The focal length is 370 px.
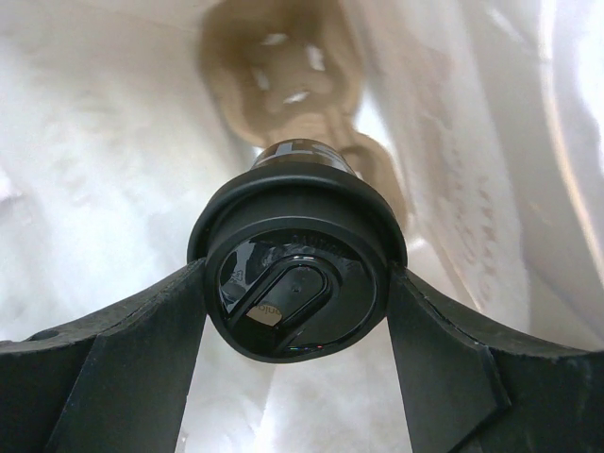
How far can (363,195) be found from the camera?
134mm

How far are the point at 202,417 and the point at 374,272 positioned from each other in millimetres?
303

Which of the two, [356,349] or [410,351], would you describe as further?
[356,349]

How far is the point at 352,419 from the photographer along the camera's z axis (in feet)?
1.298

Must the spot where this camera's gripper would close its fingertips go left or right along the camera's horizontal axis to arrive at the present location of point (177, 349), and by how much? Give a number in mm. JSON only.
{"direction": "left", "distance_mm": 35}

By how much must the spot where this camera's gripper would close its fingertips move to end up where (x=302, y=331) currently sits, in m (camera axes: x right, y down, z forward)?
(0.003, 0.025, 0.002)

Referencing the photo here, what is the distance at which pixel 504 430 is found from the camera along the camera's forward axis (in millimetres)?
62

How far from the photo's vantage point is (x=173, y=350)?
110 millimetres

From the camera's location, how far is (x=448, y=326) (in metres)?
0.084

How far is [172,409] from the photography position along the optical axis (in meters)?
0.110

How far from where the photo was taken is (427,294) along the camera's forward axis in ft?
0.347

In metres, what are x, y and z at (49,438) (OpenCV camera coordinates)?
(-0.045, 0.037, 0.063)

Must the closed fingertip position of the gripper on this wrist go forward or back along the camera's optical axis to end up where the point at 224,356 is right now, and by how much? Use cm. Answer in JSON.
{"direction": "forward", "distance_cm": 19.6}

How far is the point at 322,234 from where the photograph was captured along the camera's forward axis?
0.429 feet

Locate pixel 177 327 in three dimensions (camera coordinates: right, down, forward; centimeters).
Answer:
(-4.0, 3.2, 11.3)

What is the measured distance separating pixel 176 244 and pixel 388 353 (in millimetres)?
244

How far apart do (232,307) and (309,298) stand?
0.030 meters

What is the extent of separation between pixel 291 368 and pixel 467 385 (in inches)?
12.77

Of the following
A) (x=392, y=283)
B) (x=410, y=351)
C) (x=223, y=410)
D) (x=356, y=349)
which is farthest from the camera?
(x=356, y=349)

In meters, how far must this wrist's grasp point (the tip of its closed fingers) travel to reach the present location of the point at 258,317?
0.025

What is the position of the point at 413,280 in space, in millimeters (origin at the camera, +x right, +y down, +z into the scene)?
(34, 18, 120)

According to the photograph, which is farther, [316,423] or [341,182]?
[316,423]

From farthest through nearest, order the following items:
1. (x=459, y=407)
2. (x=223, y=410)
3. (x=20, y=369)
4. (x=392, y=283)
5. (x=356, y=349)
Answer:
(x=356, y=349) → (x=223, y=410) → (x=392, y=283) → (x=459, y=407) → (x=20, y=369)

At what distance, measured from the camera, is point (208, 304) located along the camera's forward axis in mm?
142

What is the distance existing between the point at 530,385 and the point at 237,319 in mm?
113

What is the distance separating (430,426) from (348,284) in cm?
5.8

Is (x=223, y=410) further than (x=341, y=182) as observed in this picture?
Yes
